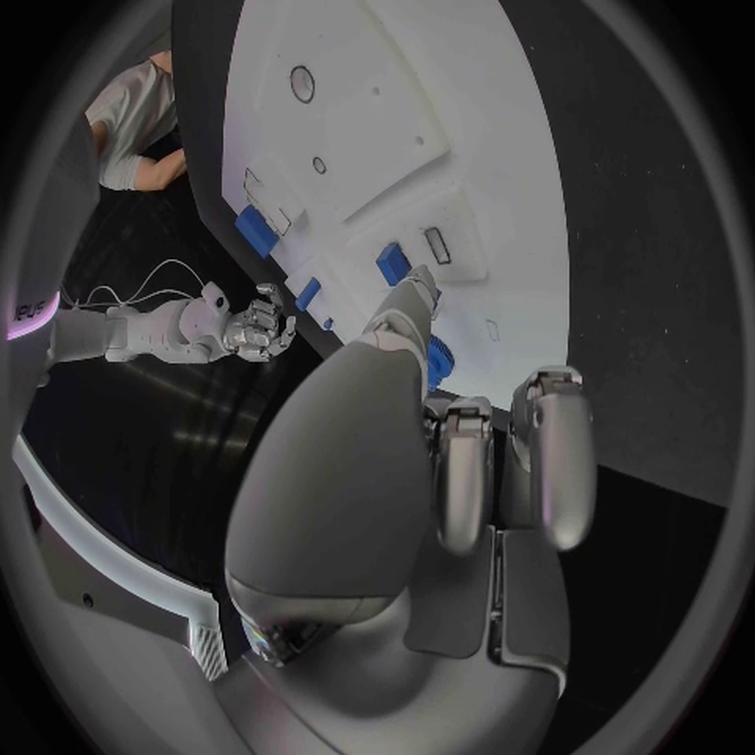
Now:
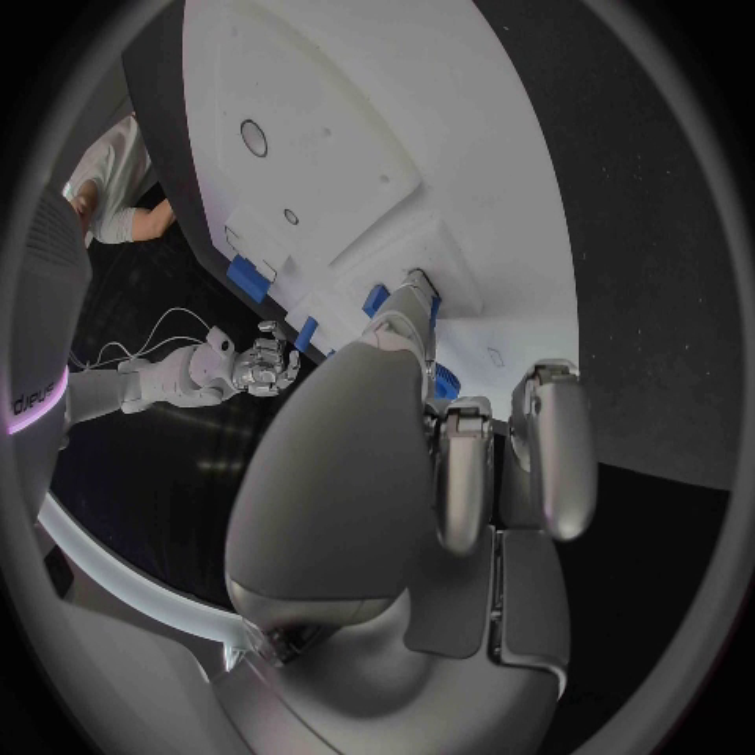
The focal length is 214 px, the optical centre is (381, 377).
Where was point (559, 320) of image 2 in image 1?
[553, 293]
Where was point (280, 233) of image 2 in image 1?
[301, 185]
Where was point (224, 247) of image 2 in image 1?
[234, 198]
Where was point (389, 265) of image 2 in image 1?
[407, 223]
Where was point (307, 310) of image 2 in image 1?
[311, 271]
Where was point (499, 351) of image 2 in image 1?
[497, 323]
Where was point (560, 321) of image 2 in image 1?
[555, 295]
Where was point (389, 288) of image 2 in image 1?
[402, 249]
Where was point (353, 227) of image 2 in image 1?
[380, 181]
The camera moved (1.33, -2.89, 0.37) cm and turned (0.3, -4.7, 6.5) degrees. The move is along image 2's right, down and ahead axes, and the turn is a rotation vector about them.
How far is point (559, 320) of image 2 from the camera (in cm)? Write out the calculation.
Match in image 1: (553, 293)
Lens distortion: too large to triangulate
Depth ≈ 9.1 cm
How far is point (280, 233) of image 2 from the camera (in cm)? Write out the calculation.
Match in image 1: (301, 185)
Lens distortion: too large to triangulate
Depth ≈ 15.8 cm
